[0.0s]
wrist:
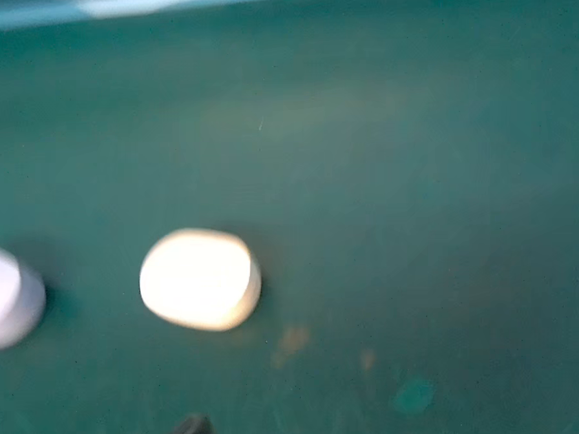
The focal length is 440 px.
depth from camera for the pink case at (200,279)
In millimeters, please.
Approx. 246 mm.
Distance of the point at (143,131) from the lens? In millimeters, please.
Approx. 348 mm.
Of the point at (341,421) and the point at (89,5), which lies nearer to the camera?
The point at (341,421).
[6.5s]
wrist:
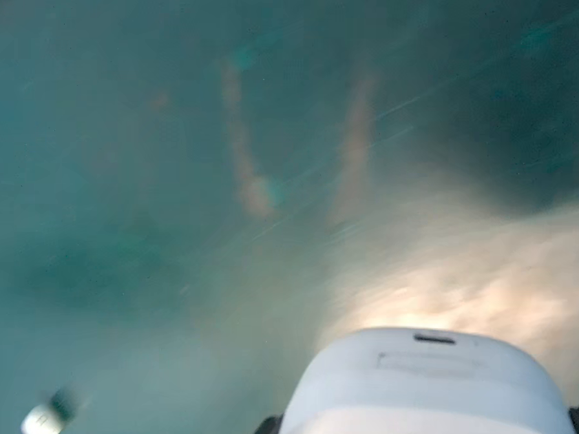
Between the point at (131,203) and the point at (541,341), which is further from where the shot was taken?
The point at (131,203).
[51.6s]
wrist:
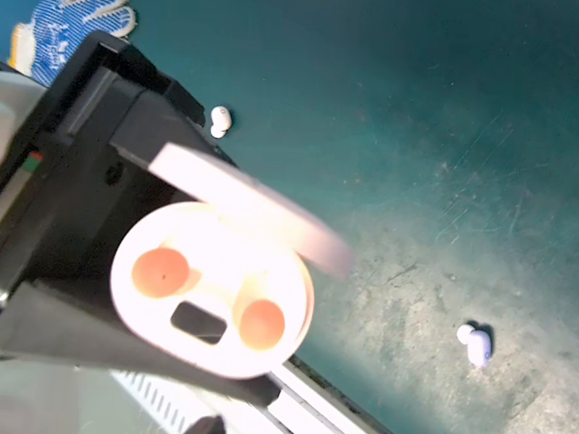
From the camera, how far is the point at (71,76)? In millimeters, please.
Approx. 149 mm.
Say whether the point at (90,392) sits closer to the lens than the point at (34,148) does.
No.
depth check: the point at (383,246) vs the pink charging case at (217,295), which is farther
The point at (383,246).
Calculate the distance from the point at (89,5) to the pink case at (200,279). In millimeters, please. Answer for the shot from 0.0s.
Approx. 323 mm.
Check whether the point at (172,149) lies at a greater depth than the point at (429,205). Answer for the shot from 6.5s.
Yes.
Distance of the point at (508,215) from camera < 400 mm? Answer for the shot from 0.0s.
Yes.
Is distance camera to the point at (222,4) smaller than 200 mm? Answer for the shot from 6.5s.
Yes.
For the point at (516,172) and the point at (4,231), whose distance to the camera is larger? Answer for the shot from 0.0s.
The point at (4,231).
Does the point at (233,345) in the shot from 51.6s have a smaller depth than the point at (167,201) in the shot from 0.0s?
Yes.
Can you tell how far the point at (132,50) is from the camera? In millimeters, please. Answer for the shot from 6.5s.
Approx. 185 mm.
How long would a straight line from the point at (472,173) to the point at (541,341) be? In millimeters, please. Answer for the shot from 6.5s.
Approx. 60 mm.
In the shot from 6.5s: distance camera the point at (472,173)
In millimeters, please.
Approx. 125 mm.
